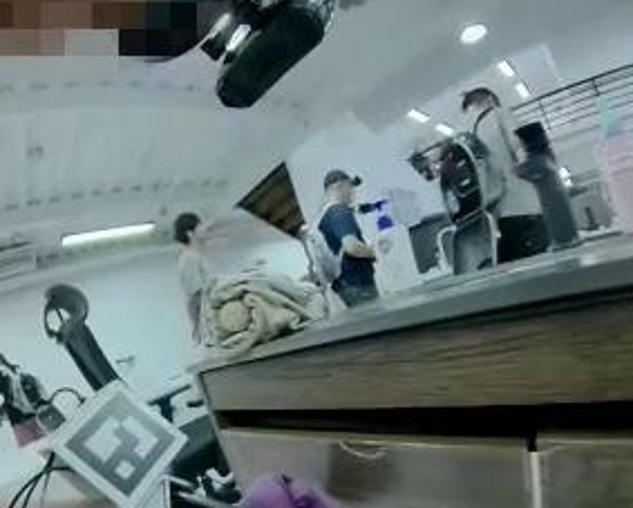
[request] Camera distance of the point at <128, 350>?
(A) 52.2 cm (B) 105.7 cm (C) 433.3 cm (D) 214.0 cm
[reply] C
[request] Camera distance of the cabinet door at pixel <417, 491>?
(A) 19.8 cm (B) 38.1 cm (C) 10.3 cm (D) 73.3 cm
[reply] A
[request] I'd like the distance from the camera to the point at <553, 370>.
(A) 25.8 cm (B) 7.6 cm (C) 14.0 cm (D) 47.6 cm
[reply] C
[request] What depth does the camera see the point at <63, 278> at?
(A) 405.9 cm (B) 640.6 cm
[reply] A
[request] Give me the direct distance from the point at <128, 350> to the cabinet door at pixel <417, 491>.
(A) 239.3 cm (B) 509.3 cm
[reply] B
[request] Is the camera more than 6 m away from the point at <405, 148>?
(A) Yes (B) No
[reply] B
